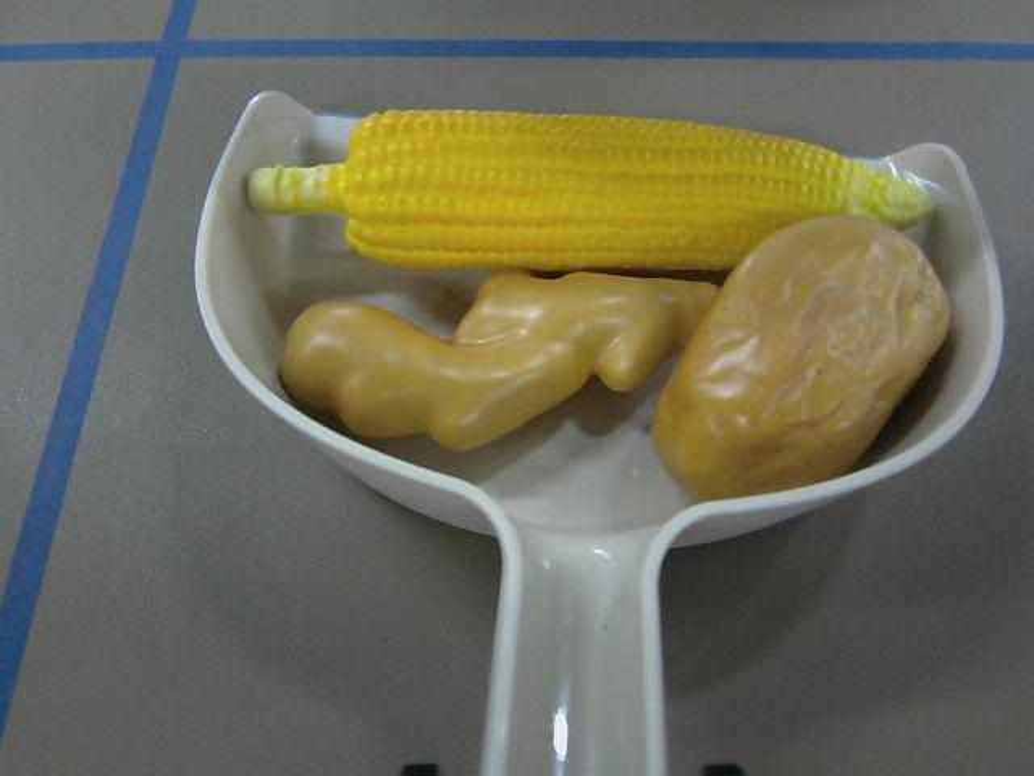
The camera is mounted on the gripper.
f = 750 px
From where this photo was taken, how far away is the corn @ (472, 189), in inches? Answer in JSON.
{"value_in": 8.4}
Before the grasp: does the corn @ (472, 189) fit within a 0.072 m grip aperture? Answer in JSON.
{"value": true}
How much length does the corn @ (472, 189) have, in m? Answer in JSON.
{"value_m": 0.211}
